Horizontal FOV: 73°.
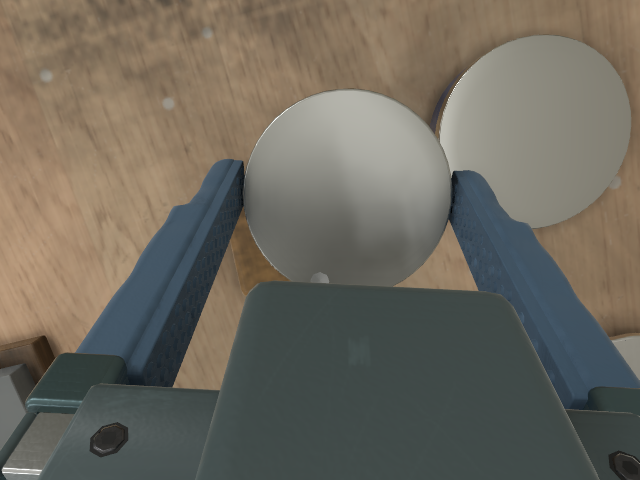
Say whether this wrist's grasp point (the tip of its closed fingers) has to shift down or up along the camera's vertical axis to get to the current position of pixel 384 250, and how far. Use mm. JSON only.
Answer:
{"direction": "down", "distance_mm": 25}

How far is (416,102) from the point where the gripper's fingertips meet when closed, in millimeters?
135

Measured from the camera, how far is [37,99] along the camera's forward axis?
0.279m

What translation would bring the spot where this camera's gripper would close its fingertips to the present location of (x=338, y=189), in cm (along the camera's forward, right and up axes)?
(-1.2, -0.4, -0.3)

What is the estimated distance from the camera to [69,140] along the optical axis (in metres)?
0.284

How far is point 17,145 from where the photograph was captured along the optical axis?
28.6 cm

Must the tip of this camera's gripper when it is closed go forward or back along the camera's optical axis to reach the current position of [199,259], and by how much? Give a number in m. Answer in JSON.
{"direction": "back", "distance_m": 0.055}

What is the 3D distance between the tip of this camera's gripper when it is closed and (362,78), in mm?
132

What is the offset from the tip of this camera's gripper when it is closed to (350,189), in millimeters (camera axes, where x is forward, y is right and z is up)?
(-12, 1, -3)

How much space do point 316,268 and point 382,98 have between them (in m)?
0.064

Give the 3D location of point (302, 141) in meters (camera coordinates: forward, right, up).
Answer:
(0.152, -0.006, 0.034)

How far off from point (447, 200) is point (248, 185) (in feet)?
0.233

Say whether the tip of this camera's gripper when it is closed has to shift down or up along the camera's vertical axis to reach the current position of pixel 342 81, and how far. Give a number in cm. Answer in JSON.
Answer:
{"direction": "up", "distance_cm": 7.8}

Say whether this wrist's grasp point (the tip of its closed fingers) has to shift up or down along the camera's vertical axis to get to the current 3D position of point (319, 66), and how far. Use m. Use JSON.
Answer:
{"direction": "up", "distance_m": 0.087}

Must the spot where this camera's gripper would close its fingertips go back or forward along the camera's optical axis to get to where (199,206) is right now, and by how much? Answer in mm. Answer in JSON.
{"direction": "back", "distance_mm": 37}

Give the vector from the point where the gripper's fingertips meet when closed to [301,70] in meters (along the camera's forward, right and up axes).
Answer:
(0.104, -0.022, 0.085)

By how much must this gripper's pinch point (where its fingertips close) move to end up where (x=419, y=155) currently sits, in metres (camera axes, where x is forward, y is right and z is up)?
(-0.015, 0.025, 0.008)

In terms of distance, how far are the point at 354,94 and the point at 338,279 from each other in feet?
0.216

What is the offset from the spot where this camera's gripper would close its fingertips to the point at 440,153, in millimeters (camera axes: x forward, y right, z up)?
(-16, 32, 9)

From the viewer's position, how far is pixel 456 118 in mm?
244
